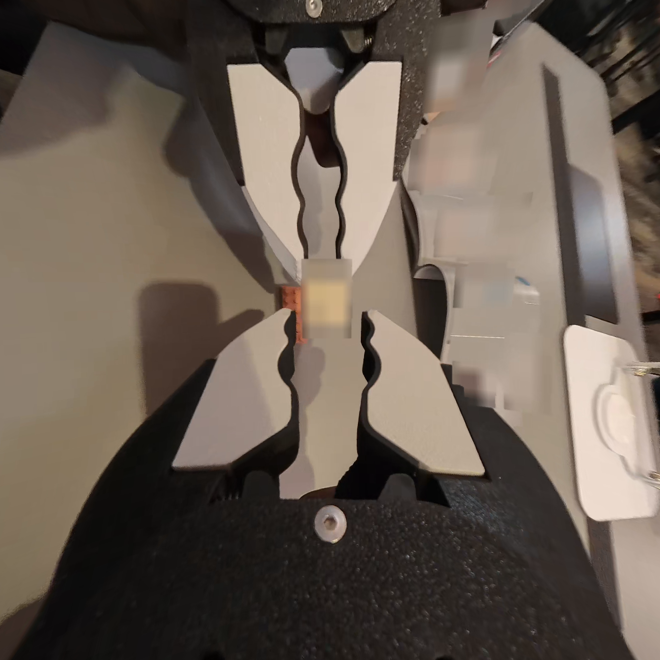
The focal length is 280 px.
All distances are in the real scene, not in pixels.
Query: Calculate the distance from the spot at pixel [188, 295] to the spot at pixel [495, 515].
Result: Straight line: 20.7 centimetres.
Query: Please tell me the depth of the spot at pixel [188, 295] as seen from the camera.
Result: It's about 19.9 centimetres away.
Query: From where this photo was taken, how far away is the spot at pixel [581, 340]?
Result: About 36.3 centimetres from the camera.
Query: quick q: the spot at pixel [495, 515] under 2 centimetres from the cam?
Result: no
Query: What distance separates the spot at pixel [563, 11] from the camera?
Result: About 140.9 centimetres from the camera.
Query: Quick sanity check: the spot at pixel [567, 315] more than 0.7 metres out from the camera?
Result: no
